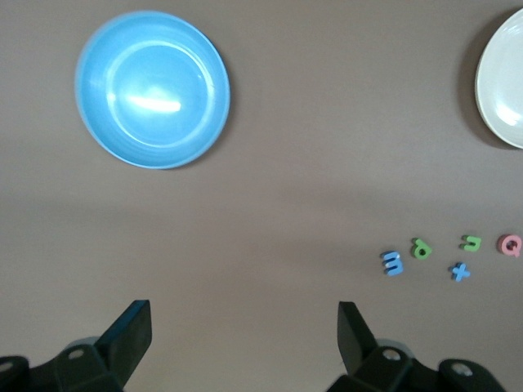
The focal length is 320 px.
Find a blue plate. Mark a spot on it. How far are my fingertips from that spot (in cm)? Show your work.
Where the fingertips would meet: pixel (244, 319), depth ≈ 16.4 cm
Blue plate: pixel (152, 88), depth ≈ 43.7 cm
Ahead = object depth − fingertip depth = 43.7 − 16.4 = 27.3 cm
Right of the fingertips ≈ -14.4 cm
Down from the fingertips ≈ -21.6 cm
Total distance = √(ahead² + right² + down²) = √(27.3² + (-14.4)² + (-21.6)²) = 37.7 cm
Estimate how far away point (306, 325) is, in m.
0.508
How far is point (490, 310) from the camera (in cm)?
52.0
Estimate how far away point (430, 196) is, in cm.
48.3
